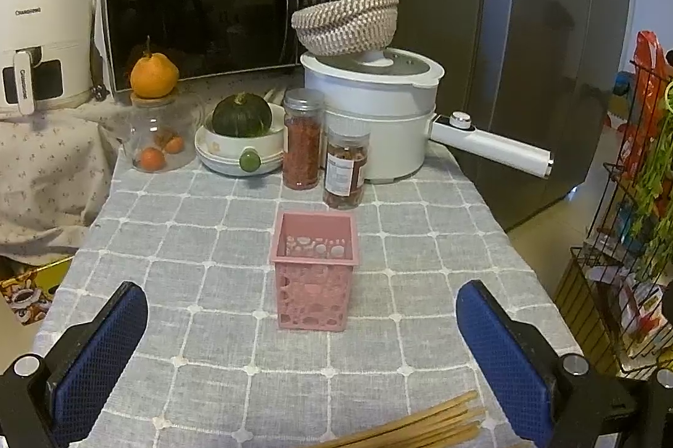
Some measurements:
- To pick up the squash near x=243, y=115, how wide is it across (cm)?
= 9.9
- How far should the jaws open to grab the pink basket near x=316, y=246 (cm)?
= 6.8
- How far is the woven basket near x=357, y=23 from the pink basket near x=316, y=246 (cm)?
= 33.7
